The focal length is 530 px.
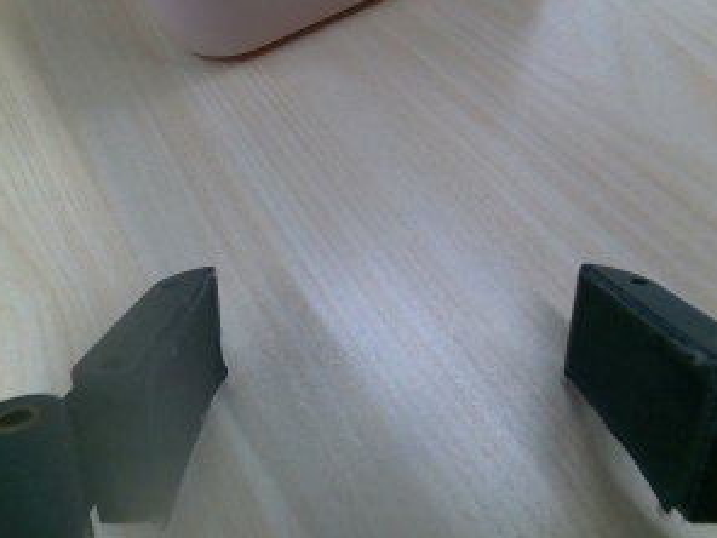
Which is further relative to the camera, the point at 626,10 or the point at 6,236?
the point at 626,10

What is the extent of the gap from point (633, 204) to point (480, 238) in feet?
0.121

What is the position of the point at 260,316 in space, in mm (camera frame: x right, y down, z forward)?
(-21, 10, 115)

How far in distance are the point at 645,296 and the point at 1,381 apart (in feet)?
0.407

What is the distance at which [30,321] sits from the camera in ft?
0.384

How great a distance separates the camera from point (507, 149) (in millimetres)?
133

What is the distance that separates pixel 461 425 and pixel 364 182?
62 mm

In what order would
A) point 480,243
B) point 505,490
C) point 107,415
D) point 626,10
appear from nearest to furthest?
point 107,415 < point 505,490 < point 480,243 < point 626,10

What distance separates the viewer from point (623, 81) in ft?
0.467

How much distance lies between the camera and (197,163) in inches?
5.39

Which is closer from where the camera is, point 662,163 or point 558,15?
point 662,163

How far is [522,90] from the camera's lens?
0.468ft

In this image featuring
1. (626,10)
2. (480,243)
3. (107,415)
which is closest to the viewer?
(107,415)

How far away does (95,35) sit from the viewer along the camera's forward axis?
0.166 metres

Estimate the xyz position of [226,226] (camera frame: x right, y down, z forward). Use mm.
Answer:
(-32, -10, 127)

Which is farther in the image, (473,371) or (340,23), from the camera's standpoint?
(340,23)

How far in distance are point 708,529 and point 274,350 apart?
0.084m

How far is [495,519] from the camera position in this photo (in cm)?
9.4

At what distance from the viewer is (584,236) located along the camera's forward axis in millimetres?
120

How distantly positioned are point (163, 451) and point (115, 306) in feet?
0.193

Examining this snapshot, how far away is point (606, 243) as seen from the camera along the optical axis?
0.391ft

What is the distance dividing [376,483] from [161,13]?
134 mm

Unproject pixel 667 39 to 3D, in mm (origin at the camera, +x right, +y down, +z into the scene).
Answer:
(87, -64, 148)
